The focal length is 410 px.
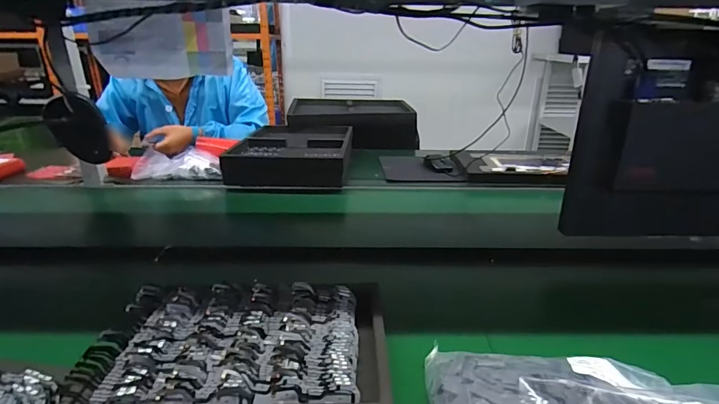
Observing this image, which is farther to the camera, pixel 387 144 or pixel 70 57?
pixel 387 144

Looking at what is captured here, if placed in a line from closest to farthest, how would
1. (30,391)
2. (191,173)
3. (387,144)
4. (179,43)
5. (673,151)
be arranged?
(30,391) → (673,151) → (179,43) → (191,173) → (387,144)

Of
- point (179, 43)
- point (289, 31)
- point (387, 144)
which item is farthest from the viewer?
point (289, 31)

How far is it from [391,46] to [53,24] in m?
2.052

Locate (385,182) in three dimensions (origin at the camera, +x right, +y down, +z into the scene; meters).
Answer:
(0.064, -0.049, 1.026)

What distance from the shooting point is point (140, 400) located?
383 millimetres

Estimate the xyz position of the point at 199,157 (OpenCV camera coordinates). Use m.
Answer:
(-0.418, -0.118, 1.069)

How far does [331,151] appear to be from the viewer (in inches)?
42.03

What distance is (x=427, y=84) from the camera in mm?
2574

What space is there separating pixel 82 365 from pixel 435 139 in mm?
2467

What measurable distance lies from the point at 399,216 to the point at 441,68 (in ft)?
5.393

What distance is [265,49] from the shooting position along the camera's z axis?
2.710 meters

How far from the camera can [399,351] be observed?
479 mm

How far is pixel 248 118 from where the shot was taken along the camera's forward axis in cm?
136.8

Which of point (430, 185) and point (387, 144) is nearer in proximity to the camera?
point (430, 185)

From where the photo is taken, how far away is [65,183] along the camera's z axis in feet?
3.524

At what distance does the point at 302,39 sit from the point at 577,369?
104.48 inches

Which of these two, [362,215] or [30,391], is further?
[362,215]

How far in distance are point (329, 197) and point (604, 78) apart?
64.2 centimetres

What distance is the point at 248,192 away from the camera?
1.010m

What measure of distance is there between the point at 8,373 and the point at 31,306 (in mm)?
617

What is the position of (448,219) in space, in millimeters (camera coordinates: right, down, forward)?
(220, 42, 1011)

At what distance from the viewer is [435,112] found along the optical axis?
2607 mm
